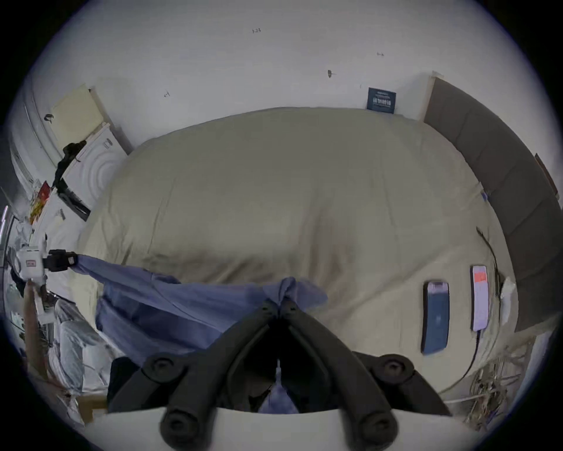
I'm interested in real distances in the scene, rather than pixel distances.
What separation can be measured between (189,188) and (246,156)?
0.214 meters

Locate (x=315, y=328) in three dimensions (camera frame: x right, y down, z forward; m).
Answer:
(0.016, 0.049, 0.069)

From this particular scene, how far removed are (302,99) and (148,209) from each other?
3.003 ft

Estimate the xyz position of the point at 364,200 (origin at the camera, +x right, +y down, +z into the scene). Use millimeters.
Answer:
(196, -60, 360)

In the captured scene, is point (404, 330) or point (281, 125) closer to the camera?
point (404, 330)

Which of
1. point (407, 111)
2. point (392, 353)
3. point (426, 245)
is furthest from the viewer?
point (407, 111)

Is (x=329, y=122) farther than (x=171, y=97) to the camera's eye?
No

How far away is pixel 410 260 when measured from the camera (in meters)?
0.273

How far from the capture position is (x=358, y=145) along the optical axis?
47.7 cm

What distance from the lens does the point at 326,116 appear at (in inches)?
24.99

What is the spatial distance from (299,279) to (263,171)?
0.310 metres

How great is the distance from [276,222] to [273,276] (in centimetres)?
11.9

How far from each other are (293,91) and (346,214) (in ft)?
2.632

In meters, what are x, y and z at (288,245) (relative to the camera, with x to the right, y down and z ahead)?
(0.014, 0.040, 0.332)

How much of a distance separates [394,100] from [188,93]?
4.049ft

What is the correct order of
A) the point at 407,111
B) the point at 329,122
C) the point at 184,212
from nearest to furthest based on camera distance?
the point at 184,212 < the point at 329,122 < the point at 407,111

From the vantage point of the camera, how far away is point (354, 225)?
0.333 m

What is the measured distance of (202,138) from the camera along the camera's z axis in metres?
0.659

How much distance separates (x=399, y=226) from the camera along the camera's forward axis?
0.313 m

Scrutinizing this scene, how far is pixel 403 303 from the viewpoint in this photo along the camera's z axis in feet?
0.781

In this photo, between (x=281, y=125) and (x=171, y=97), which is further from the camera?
(x=171, y=97)

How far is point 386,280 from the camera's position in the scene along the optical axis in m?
0.265

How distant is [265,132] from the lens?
0.588m
